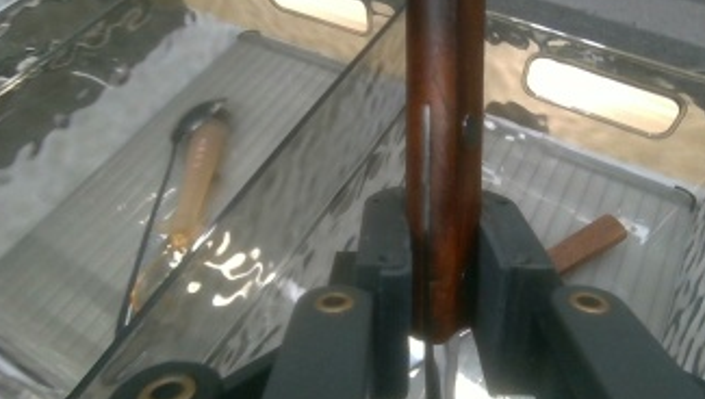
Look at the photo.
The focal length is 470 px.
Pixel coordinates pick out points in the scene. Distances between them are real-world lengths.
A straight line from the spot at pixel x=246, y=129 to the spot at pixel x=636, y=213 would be 24.8 cm long.
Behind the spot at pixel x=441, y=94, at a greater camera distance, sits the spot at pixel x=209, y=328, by 13.6 cm.
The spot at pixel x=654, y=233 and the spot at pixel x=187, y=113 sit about 28.8 cm from each other.
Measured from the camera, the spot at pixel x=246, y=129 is 32.1 cm away.
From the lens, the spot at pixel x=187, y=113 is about 30.8 cm away.
